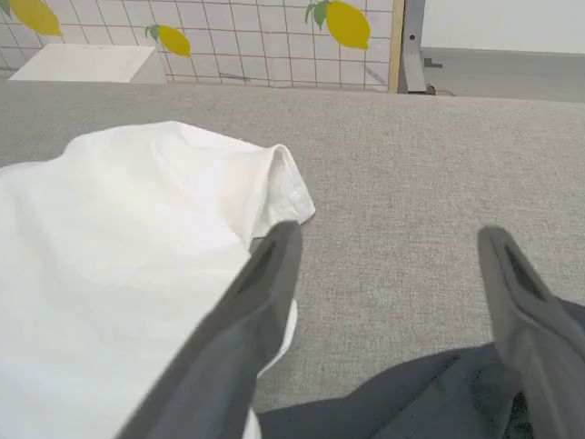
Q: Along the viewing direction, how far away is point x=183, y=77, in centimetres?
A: roughly 94.9 cm
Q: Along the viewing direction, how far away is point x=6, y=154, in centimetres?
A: roughly 34.3 cm
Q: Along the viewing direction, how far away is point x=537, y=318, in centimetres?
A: roughly 7.4 cm
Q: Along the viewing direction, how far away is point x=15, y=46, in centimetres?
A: roughly 96.0 cm
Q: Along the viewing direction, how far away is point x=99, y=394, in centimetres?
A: roughly 20.1 cm
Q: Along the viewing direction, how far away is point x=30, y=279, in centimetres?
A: roughly 22.7 cm
